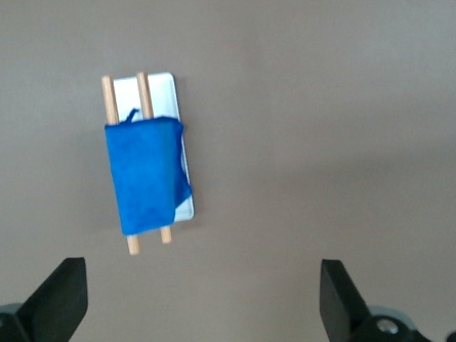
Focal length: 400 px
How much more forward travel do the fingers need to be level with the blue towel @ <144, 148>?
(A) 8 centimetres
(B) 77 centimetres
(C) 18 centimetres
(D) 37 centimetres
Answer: D
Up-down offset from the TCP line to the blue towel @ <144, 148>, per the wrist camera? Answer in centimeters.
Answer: 1 centimetre up.
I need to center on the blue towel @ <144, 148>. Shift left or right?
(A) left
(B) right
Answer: A
